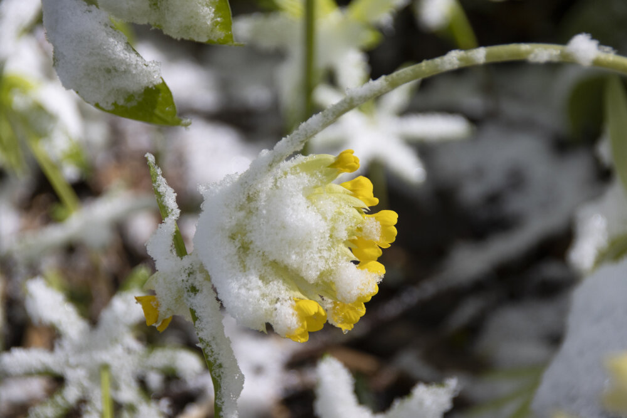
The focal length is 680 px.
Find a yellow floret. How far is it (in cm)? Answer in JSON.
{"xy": [307, 319], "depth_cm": 14.1}
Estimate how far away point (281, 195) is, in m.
0.141
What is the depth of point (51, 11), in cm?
14.4
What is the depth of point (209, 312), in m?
0.141
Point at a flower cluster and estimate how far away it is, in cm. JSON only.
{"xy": [295, 245], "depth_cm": 14.1}
